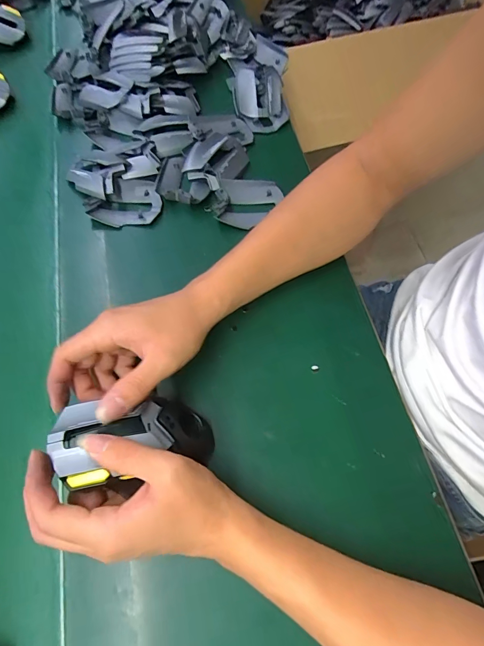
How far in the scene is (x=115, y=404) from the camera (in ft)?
0.801

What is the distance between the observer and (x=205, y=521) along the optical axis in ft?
0.726

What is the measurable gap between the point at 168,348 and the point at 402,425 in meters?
0.212

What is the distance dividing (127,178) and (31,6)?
44.4 centimetres

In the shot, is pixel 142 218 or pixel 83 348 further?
pixel 142 218

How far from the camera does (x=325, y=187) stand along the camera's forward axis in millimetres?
351

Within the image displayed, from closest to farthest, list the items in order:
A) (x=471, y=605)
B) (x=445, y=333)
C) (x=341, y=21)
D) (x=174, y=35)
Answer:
(x=471, y=605)
(x=445, y=333)
(x=174, y=35)
(x=341, y=21)

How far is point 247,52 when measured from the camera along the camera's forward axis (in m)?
0.524

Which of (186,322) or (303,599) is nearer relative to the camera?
(303,599)

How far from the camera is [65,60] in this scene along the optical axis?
0.512 m

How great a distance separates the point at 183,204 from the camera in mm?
409

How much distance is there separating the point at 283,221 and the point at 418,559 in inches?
11.36

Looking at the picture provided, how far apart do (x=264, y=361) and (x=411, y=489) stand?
157 mm

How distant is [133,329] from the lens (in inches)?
10.52

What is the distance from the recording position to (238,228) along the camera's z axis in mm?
404

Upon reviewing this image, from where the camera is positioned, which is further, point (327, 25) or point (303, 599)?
point (327, 25)

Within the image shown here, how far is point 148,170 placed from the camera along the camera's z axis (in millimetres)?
414

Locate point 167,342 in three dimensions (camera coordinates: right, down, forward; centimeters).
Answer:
(-5.6, 1.5, 26.7)

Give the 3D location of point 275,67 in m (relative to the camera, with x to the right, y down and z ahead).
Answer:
(0.044, -0.347, 0.512)

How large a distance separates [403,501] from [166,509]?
0.192 m

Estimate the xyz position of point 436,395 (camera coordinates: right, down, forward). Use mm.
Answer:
(190, 72, 368)

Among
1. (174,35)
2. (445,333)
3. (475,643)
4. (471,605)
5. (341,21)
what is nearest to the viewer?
(475,643)

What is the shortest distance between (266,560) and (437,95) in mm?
363
